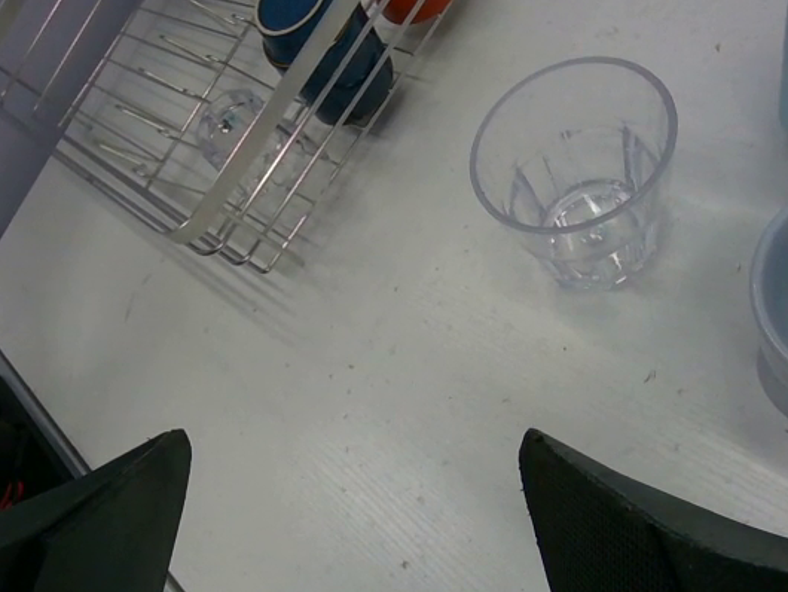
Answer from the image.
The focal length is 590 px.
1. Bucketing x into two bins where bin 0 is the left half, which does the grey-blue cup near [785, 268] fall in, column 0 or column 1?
column 1
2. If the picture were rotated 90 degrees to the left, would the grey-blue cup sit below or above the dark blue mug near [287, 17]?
above
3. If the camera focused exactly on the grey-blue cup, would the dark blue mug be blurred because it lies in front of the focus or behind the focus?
behind the focus
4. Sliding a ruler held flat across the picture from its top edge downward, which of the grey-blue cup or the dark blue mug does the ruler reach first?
the dark blue mug
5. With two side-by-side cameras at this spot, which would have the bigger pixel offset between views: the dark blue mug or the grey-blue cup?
the grey-blue cup
